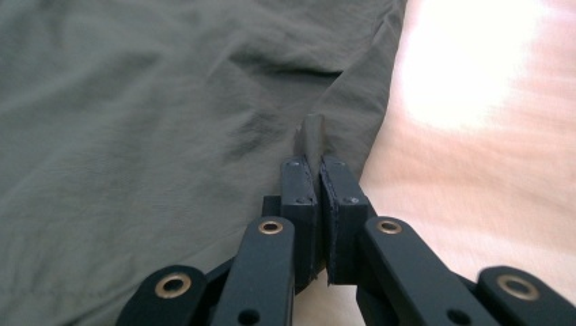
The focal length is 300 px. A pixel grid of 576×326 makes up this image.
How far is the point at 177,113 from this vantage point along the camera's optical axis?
0.179 metres

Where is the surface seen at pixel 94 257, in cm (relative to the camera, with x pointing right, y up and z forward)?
(-8.4, -4.1, 12.7)

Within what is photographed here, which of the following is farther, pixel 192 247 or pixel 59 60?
pixel 59 60

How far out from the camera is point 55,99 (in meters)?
0.189

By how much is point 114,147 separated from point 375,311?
0.528 feet

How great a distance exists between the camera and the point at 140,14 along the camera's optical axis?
0.225 metres

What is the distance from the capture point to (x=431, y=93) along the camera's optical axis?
0.160 m

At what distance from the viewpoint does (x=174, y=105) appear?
181 mm

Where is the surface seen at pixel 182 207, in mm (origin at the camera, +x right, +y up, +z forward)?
(-50, -21, 143)

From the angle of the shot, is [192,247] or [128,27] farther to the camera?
[128,27]

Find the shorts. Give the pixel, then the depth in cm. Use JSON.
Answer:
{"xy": [148, 122], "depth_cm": 17.6}

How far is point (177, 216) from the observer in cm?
13.9

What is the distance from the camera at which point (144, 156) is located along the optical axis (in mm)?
166

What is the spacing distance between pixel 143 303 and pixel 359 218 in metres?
0.053

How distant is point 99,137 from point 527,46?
0.831 ft

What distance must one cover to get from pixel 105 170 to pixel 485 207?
0.190 metres

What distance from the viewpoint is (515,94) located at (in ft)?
0.504
